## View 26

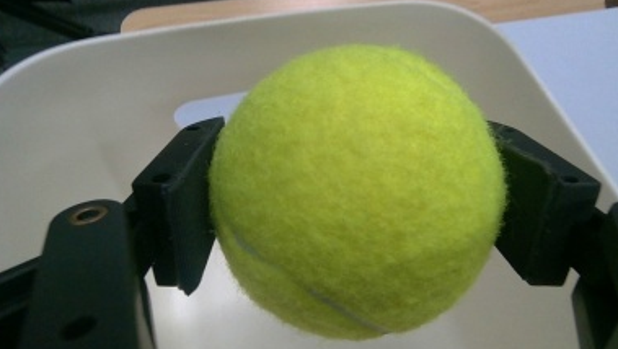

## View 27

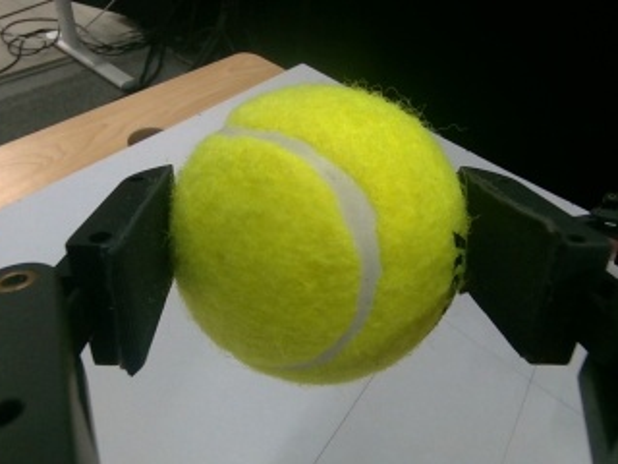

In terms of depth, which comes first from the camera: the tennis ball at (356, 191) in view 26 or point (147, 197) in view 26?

The tennis ball at (356, 191) in view 26.

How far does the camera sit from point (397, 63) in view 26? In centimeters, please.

Approximately 6.0 cm.

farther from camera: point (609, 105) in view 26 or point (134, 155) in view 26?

Point (609, 105) in view 26.

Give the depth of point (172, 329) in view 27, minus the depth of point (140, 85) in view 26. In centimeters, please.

13.7 cm.

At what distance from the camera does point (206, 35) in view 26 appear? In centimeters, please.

Approximately 13.2 cm.

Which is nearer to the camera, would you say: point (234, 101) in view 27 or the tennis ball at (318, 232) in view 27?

The tennis ball at (318, 232) in view 27.

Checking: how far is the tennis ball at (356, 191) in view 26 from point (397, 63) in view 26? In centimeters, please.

Approximately 2.5 cm.

